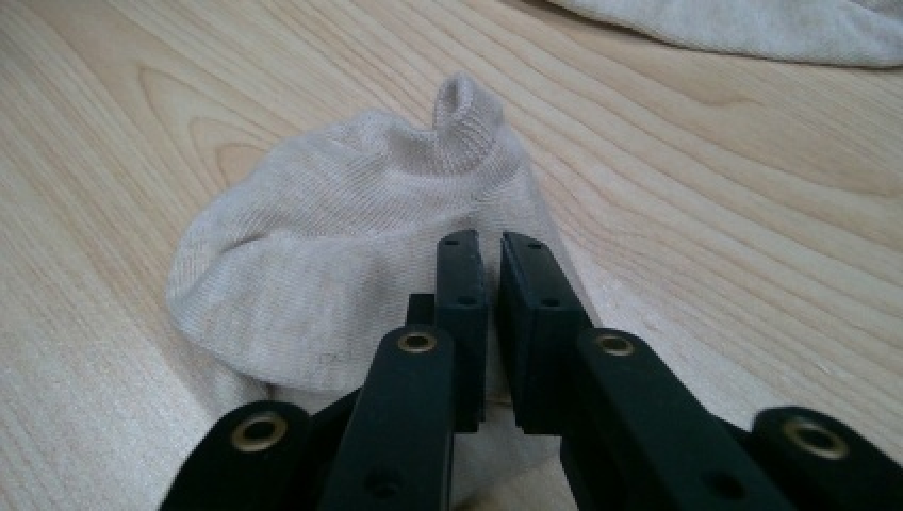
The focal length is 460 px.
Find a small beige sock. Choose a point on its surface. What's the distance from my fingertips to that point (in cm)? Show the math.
Where the fingertips would meet: pixel (487, 282), depth ≈ 11.2 cm
Small beige sock: pixel (305, 254), depth ≈ 9.6 cm
Ahead = object depth − fingertip depth = 9.6 − 11.2 = -1.6 cm
Right of the fingertips ≈ -3.9 cm
Down from the fingertips ≈ -0.7 cm
Distance = √(ahead² + right² + down²) = √((-1.6)² + (-3.9)² + (-0.7)²) = 4.3 cm
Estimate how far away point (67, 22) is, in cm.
15.9
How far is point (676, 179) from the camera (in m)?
0.133
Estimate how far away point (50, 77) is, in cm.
14.7
